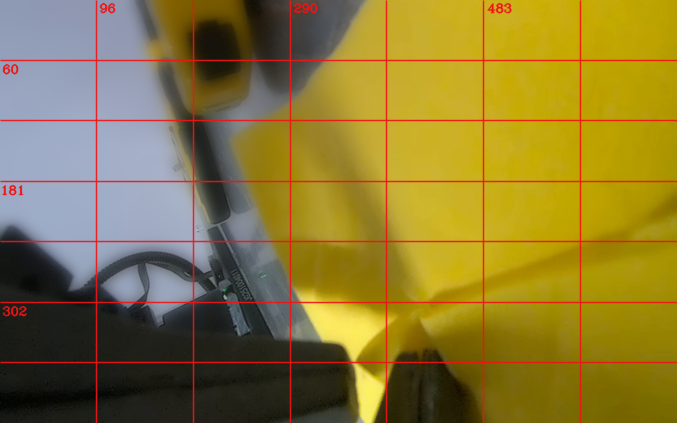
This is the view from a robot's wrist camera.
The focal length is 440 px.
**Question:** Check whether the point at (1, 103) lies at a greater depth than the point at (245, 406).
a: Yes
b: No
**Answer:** a

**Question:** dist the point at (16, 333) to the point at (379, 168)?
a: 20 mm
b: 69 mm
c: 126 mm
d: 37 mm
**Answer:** b

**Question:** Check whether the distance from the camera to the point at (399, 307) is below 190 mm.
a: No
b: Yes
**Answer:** b

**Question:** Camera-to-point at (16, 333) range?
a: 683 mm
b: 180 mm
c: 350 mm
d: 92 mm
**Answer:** d

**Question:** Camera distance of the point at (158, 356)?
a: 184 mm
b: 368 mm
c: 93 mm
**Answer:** c

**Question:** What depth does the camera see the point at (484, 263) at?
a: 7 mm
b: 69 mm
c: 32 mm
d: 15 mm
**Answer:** b

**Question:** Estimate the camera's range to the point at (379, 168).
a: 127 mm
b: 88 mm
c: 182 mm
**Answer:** b

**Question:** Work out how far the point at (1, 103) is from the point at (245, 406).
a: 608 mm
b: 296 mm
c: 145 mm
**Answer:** a

